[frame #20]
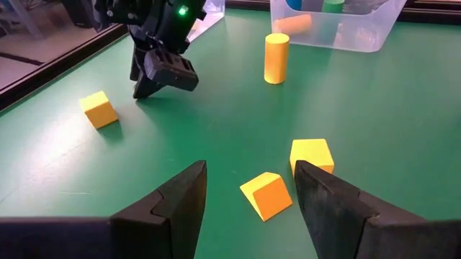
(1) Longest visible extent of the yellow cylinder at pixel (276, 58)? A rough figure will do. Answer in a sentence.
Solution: Lengthwise, the yellow cylinder at pixel (276, 58) comes in at around 66 mm.
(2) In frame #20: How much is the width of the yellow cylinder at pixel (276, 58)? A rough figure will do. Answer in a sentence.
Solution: The physical width of the yellow cylinder at pixel (276, 58) comes out to 29 mm.
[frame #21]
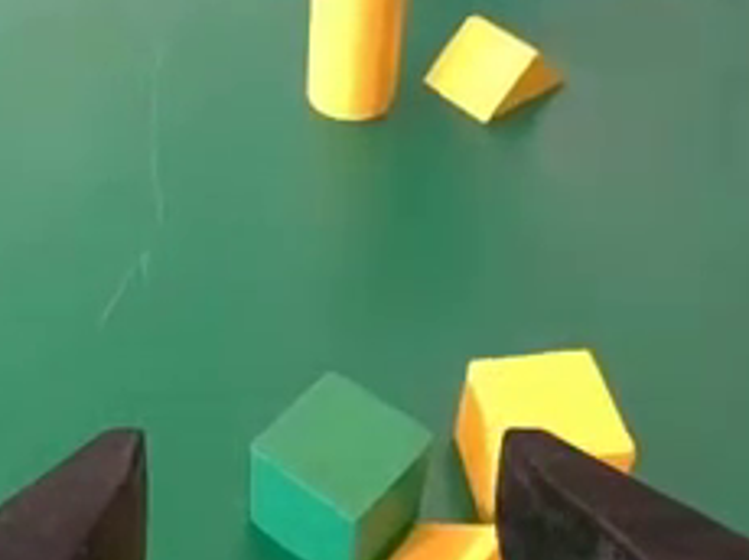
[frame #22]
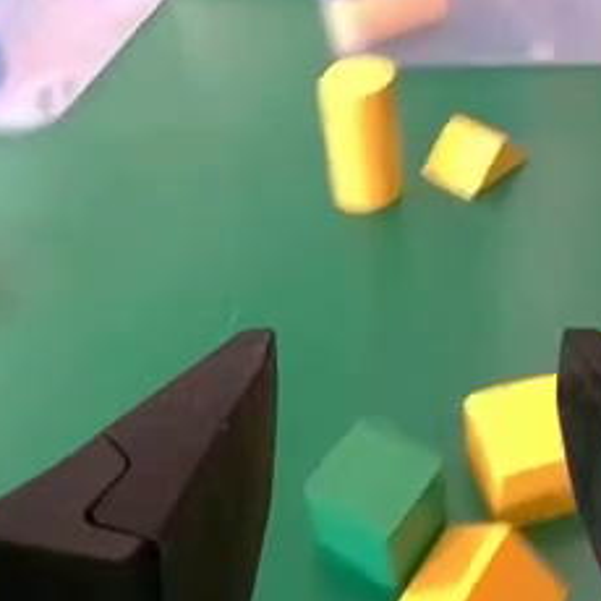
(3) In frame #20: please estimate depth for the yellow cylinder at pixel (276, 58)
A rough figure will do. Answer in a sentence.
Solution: The distance between the lens and the yellow cylinder at pixel (276, 58) is 303 mm.
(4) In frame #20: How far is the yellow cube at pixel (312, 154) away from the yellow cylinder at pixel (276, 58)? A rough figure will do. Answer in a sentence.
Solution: Going straight from the yellow cube at pixel (312, 154) to the yellow cylinder at pixel (276, 58) covers 154 mm.
